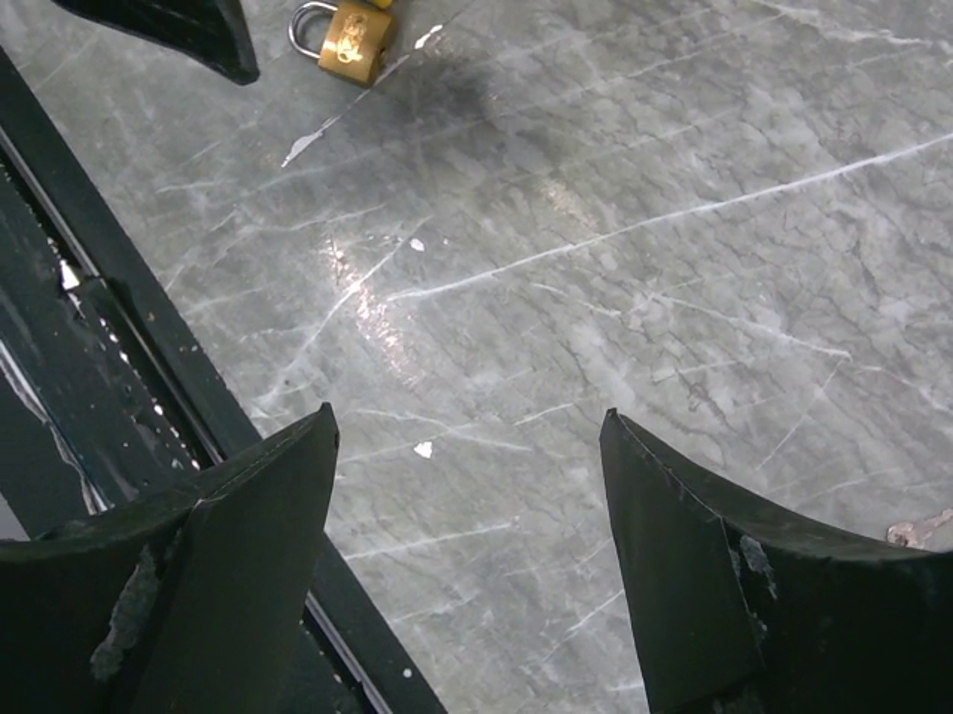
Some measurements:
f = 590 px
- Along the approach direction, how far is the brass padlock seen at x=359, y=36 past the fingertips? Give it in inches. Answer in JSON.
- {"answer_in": 9.3}
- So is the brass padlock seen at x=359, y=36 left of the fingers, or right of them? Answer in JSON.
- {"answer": "left"}
